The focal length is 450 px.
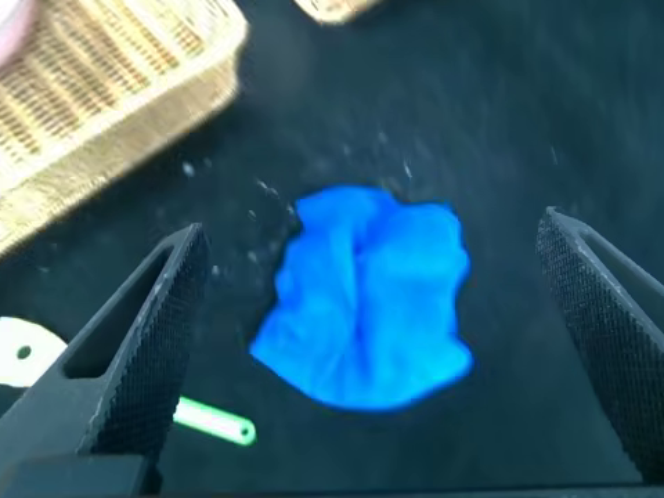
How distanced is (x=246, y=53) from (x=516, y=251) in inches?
11.18

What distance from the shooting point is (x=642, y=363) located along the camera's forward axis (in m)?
0.079

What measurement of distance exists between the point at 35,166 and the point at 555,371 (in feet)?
1.295

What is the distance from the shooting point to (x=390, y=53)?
40.7cm

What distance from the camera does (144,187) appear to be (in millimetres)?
321

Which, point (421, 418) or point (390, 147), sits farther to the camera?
point (390, 147)

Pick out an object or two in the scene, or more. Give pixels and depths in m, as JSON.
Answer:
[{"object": "blue cloth", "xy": [365, 299], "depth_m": 0.294}]

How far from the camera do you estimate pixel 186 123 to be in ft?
1.088

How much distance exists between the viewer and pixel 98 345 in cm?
8.1

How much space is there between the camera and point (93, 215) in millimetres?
307

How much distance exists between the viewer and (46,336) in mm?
278

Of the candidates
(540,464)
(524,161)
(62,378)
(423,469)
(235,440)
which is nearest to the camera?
(62,378)

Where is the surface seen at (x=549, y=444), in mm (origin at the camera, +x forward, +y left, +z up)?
(347, -171, -154)

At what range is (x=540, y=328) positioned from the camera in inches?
14.64

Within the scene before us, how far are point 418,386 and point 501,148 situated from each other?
239mm

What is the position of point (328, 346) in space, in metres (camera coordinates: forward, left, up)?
(0.287, 0.002, -0.062)

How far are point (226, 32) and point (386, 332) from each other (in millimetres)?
229
